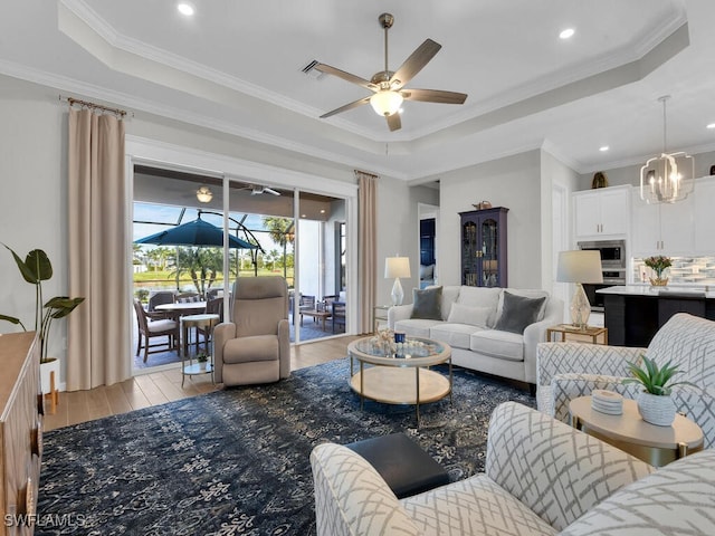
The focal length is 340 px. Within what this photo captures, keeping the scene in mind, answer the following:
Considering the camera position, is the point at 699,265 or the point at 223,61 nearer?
the point at 223,61

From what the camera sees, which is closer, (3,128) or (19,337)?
(19,337)

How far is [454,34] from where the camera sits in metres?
3.00

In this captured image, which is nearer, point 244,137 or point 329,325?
point 244,137

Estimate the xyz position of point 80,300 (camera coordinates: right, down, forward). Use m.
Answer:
(-2.43, 0.29, 2.99)

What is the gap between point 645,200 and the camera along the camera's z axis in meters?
4.86

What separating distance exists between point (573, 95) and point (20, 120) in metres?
5.43

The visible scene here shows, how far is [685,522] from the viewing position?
452 mm

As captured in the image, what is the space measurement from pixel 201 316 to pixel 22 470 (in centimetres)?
252

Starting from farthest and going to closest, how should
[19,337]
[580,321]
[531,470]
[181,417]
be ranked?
[580,321] > [181,417] > [19,337] > [531,470]

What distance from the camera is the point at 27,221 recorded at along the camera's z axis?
312cm

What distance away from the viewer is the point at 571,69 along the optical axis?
352cm

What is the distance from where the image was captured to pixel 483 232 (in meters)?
5.35

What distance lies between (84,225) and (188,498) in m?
2.85

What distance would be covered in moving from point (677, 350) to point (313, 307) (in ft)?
15.2

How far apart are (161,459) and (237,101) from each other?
3.56 meters

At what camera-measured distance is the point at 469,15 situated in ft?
9.08

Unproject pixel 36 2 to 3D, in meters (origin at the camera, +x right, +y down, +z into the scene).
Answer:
(-2.22, -1.84, 2.35)

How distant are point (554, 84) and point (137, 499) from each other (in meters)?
5.00

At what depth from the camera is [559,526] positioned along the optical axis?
1017 mm

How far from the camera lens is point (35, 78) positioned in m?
3.11

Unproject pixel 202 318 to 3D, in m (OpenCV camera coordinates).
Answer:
(-1.64, 0.54, 3.60)

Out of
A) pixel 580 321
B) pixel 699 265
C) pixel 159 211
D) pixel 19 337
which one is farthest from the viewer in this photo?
pixel 699 265
